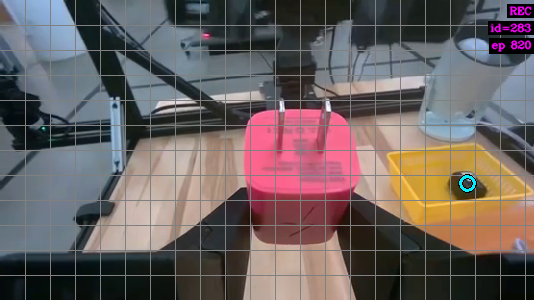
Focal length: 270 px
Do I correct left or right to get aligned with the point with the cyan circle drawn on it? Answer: right
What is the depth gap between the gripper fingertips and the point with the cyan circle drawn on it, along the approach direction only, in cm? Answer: 26.2 cm
